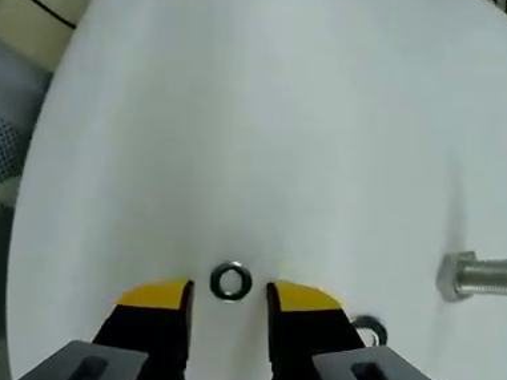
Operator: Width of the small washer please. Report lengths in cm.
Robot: 1.9
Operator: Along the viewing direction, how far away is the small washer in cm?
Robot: 12.0
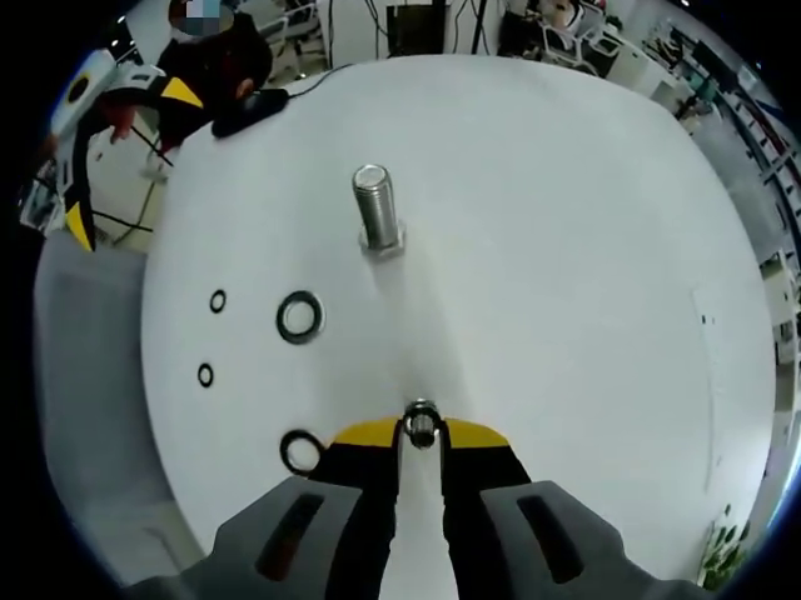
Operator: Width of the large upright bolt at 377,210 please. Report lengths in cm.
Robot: 1.8
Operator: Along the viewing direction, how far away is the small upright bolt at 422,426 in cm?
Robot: 11.4
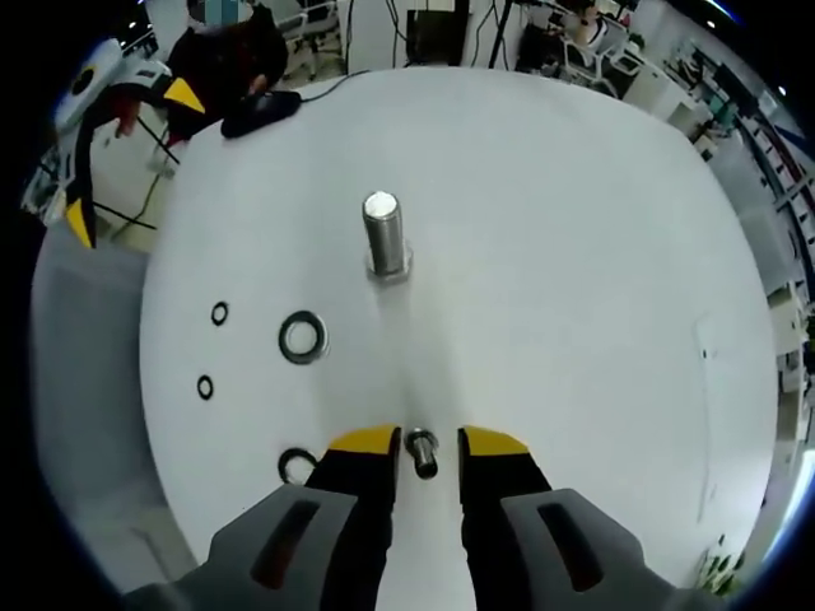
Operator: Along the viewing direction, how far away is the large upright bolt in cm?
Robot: 12.6
